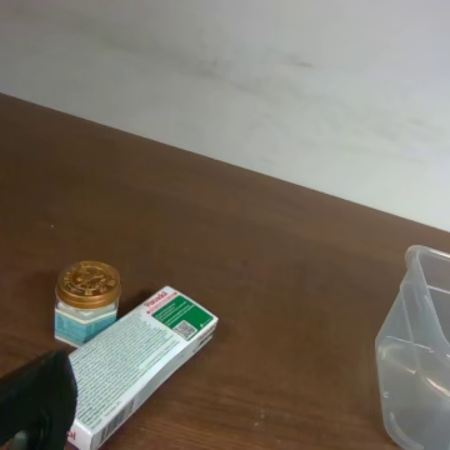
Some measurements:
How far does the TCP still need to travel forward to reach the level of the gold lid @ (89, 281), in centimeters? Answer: about 15.2 cm
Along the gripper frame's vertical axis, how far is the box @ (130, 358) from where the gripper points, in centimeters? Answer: 11.2 cm down
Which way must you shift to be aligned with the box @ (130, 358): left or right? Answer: left
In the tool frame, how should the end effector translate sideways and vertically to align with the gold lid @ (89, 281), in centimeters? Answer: 12.2 cm to the left, 7.8 cm down
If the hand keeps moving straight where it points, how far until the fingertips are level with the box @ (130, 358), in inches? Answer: about 4.7 in
